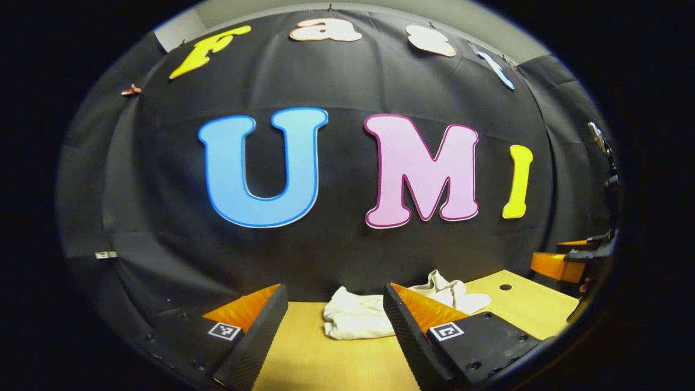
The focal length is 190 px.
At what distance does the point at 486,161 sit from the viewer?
43.2 centimetres

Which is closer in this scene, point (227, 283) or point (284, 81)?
point (284, 81)

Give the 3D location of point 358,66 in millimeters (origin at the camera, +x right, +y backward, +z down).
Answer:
(34, -381, -376)

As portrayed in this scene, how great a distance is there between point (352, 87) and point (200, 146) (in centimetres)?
40.9

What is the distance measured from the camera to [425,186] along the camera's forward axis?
414 millimetres

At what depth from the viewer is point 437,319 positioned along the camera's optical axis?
0.071m

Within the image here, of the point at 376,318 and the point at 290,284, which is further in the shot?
the point at 290,284

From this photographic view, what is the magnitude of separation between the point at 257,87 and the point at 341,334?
0.723 m

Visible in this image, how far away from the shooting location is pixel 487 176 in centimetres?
43.8

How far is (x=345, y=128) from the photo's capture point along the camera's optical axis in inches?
15.29

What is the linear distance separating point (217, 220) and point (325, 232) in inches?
11.11

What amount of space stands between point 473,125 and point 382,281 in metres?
0.571

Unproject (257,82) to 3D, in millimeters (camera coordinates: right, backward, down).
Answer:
(-222, -360, -329)

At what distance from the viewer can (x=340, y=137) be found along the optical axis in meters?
0.390

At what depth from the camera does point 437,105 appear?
40.4 cm

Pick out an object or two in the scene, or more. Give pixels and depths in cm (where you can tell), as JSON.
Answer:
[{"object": "cream-white garment", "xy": [367, 314], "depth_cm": 42.5}, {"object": "wooden table", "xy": [326, 364]}]

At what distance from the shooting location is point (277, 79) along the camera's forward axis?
0.365m

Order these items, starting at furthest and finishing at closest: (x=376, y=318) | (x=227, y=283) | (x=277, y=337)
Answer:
(x=227, y=283)
(x=376, y=318)
(x=277, y=337)
